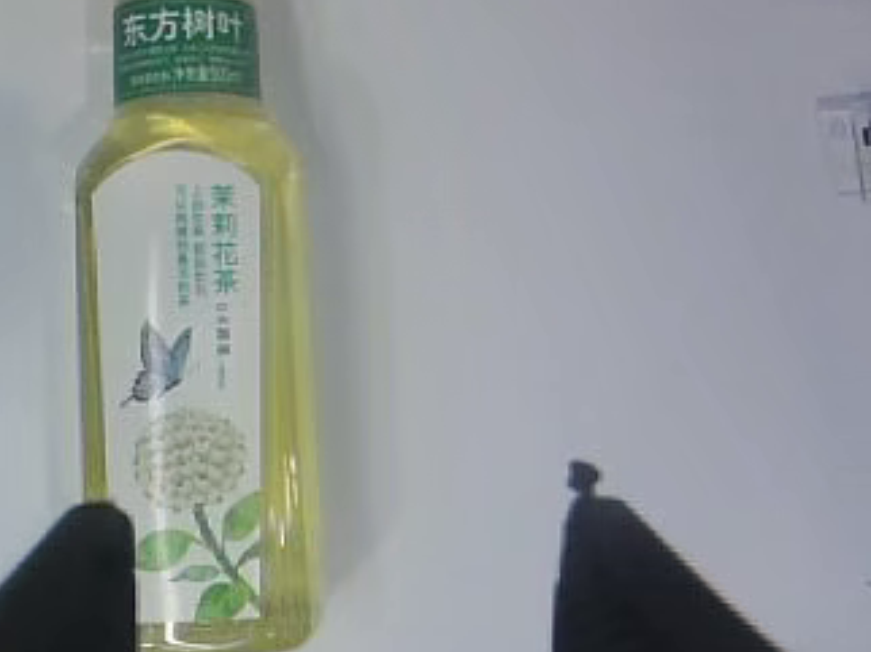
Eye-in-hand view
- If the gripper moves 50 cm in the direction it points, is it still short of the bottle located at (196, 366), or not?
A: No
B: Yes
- A
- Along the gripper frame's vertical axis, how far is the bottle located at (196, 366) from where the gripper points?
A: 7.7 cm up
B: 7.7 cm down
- B
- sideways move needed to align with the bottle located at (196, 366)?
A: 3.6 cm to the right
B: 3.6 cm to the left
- B
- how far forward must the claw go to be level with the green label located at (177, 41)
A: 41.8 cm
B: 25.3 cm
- B
